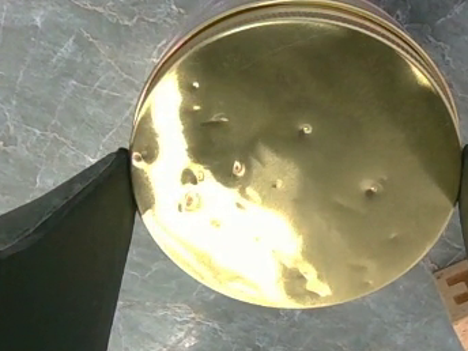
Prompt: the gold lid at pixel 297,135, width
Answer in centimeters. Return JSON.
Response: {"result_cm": 7.9}

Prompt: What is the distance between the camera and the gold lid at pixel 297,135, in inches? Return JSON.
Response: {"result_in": 5.5}

